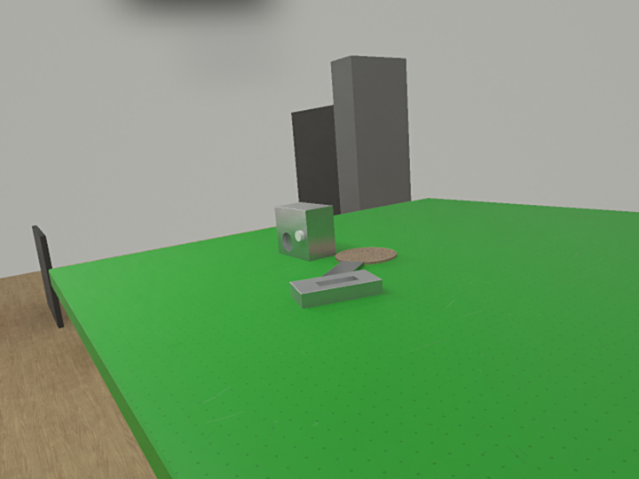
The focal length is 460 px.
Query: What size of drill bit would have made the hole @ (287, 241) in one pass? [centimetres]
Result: 3 centimeters
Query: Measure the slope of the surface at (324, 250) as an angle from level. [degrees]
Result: 90°
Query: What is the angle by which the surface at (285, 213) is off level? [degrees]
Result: 89°
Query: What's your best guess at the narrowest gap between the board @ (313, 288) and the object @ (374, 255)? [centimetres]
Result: 8 centimeters
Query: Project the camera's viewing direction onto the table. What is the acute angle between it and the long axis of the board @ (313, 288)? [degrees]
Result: 73°
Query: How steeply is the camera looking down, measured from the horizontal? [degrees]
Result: 12°
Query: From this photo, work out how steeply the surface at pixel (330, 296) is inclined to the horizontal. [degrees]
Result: 90°
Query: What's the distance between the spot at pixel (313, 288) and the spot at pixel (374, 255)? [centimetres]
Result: 20 centimeters
